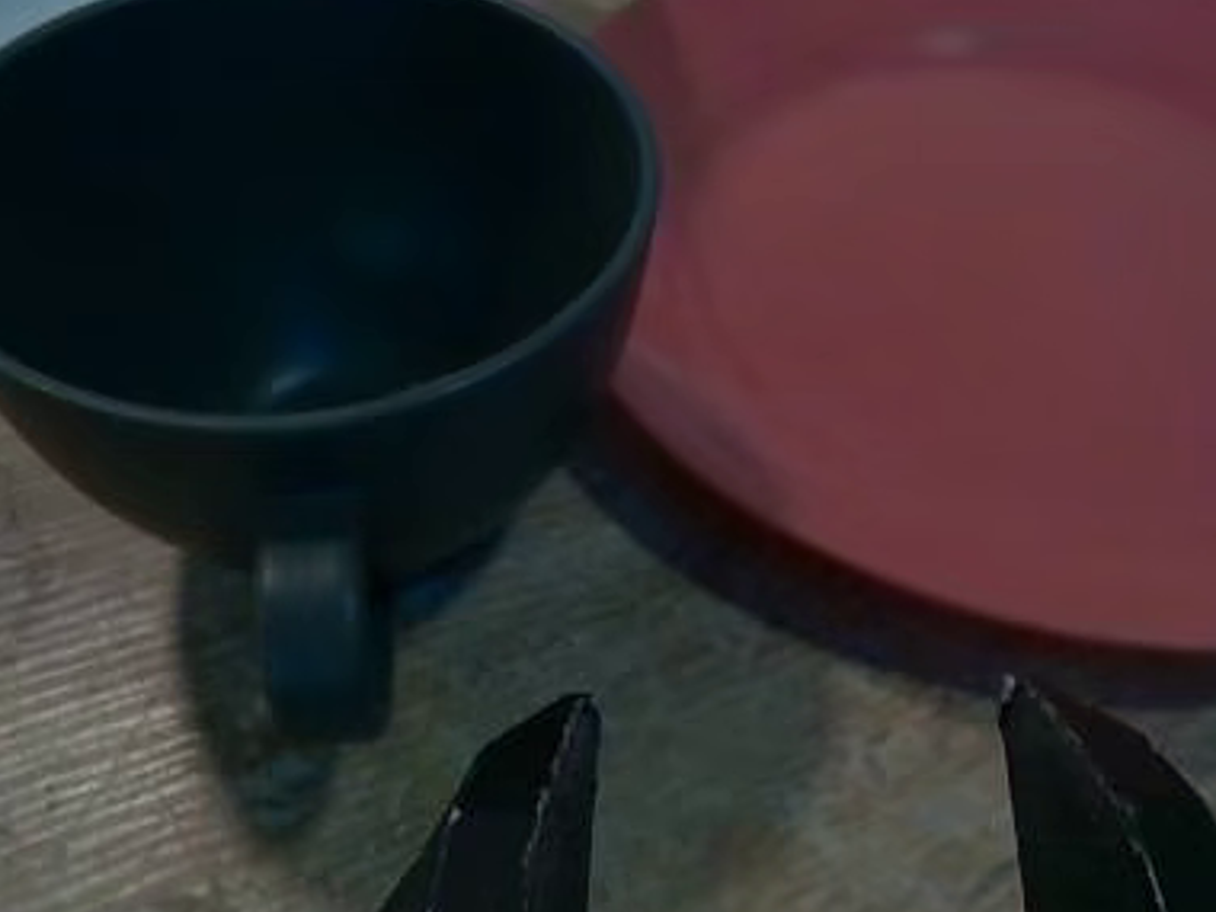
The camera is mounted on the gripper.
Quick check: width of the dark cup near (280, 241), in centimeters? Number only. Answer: 9.2
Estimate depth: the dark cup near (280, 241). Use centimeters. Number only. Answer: 21.0
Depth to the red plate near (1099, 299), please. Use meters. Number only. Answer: 0.260
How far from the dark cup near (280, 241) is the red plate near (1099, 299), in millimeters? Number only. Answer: 155
